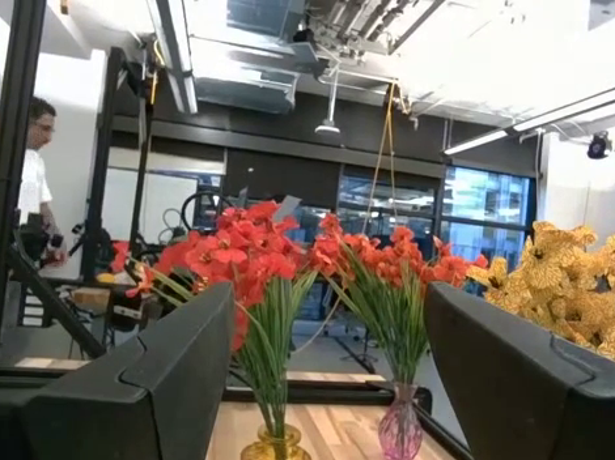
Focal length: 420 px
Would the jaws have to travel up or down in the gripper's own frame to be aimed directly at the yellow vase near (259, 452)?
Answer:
For pointing at the yellow vase near (259, 452), the required vertical shift in the end effector's frame is down.
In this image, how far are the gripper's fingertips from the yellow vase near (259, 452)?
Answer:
From the fingertips, the distance to the yellow vase near (259, 452) comes to 37.1cm.
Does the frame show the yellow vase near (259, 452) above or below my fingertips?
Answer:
In the frame, the yellow vase near (259, 452) is below the fingertips.
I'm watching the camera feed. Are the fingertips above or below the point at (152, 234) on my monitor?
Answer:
The fingertips appear below the point at (152, 234) in the 2D image.
